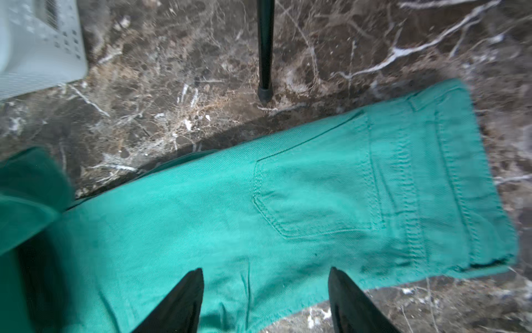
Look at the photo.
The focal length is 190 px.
Moving sideways at a steady speed, the white plastic basket seen at (43, 60) would exit the picture quickest by heading which way, left or right?
A) right
B) left
Answer:
B
Facing the lens head-on, would the white plastic basket seen at (43, 60) be off to your right or left?
A) left
B) right
Answer:
B
